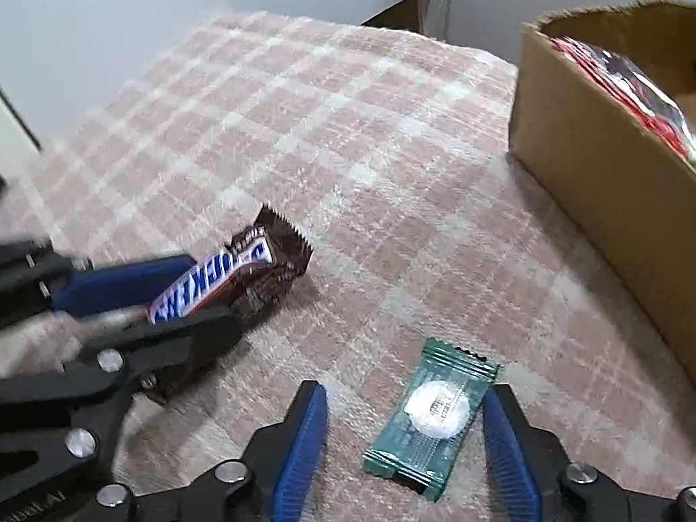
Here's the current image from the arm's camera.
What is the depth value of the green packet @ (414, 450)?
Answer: I'd estimate 11.5 cm.
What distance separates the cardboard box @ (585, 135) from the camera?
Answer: That's 11.6 cm.
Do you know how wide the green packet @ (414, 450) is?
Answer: I'd estimate 2.2 cm.
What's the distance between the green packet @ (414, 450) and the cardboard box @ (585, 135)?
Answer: Roughly 11.1 cm.
